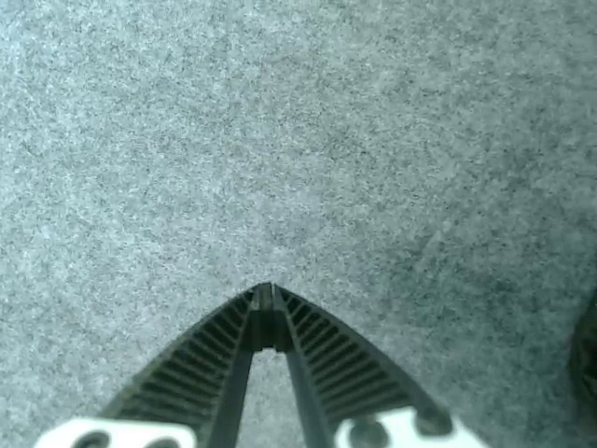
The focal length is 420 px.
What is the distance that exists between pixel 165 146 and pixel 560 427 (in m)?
0.241

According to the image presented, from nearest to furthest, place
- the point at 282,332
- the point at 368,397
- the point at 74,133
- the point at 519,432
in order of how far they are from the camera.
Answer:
the point at 368,397 < the point at 282,332 < the point at 519,432 < the point at 74,133

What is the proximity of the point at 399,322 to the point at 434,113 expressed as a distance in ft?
0.353

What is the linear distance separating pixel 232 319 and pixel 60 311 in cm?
15.7

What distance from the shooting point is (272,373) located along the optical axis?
21.2 cm

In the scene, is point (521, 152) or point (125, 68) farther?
point (125, 68)

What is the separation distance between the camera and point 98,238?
0.755 ft

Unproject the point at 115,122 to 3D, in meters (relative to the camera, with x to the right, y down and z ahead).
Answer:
(-0.102, -0.057, 0.237)

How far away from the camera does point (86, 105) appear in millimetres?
240

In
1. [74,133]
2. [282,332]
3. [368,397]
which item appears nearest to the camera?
[368,397]

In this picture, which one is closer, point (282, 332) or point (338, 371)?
point (338, 371)

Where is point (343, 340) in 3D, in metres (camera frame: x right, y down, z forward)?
(0.011, 0.028, 0.103)

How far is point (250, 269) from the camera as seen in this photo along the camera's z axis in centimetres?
21.9

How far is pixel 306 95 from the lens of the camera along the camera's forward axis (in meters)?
0.226

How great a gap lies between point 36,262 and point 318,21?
0.203 metres

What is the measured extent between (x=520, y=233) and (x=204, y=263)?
160 mm

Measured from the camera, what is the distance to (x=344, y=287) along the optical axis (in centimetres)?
21.3

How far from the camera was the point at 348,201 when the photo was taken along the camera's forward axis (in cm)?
21.7

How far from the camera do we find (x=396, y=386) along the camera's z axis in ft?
0.280

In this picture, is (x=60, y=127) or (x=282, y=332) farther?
(x=60, y=127)

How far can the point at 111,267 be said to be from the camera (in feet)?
0.747

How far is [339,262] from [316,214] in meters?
0.028

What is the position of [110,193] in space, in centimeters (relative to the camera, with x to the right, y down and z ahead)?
(-10.2, -1.7, 23.2)
